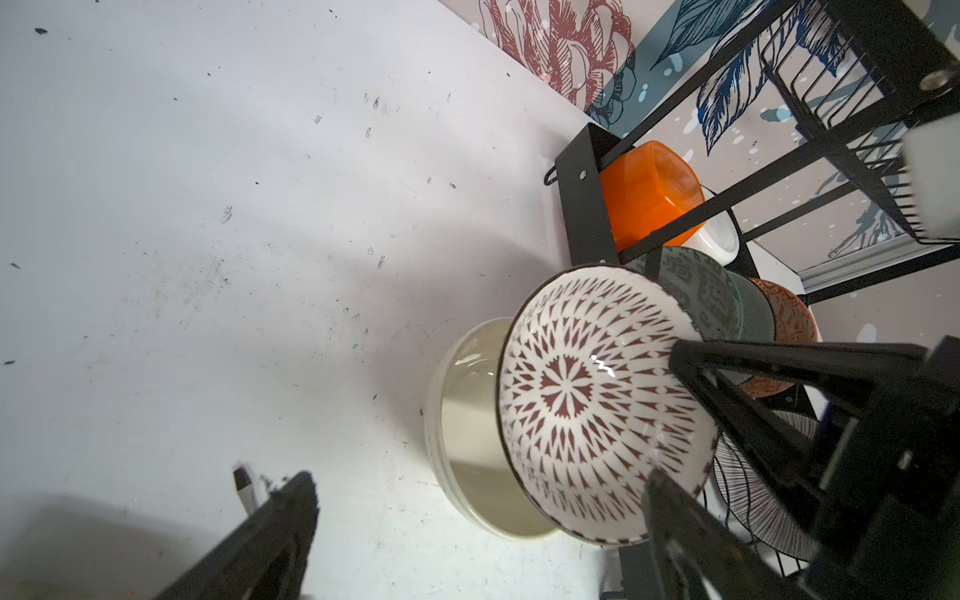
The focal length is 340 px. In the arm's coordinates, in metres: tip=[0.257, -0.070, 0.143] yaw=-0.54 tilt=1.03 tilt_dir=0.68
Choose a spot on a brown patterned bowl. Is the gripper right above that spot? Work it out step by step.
Brown patterned bowl: pixel (598, 415)
Going straight down, the gripper lands at: (362, 483)
Offset right in the picture ≈ 0.106 m
Offset up in the picture ≈ 0.031 m
Picture right, in the arm's axes = (cos(yaw), sin(yaw)) = (cos(-0.54), sin(-0.54)) = (0.858, -0.514)
Picture up, in the arm's axes = (-sin(yaw), cos(yaw)) = (0.514, 0.858)
Move = offset right * picture right + offset up * picture up = 0.106 * (0.858, -0.514) + 0.031 * (0.514, 0.858) = (0.107, -0.028) m
Goal = tip + move = (0.257, -0.070) + (0.107, -0.028) = (0.364, -0.098) m
Distance to move = sqrt(0.107^2 + (-0.028)^2) = 0.111 m
Lined up (within 0.02 m)? 0.111 >= 0.02, so no
